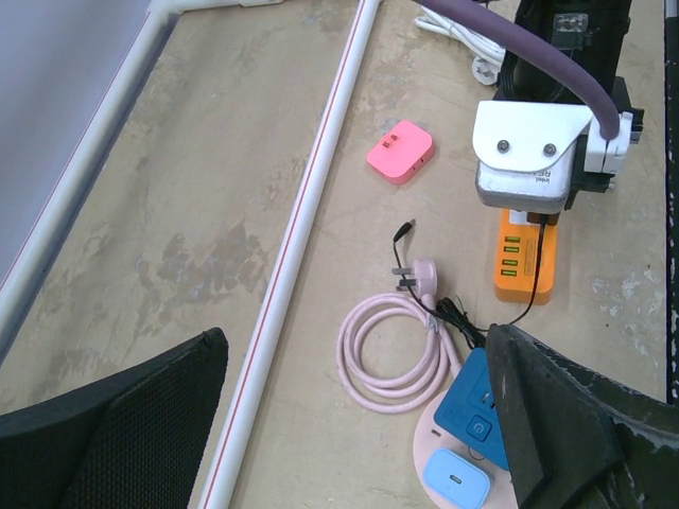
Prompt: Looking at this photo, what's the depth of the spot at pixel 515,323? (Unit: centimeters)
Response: 38.3

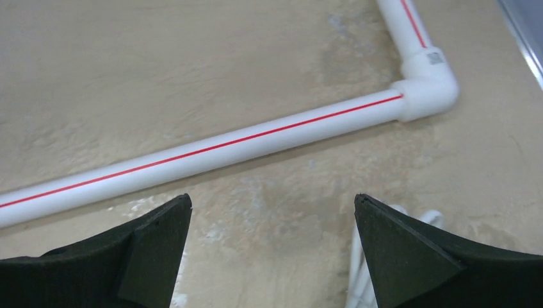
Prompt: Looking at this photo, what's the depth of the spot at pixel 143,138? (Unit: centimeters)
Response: 24.4

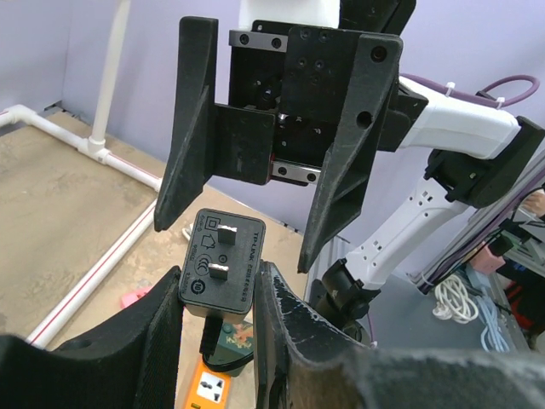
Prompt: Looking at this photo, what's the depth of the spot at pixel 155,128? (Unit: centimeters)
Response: 90.2

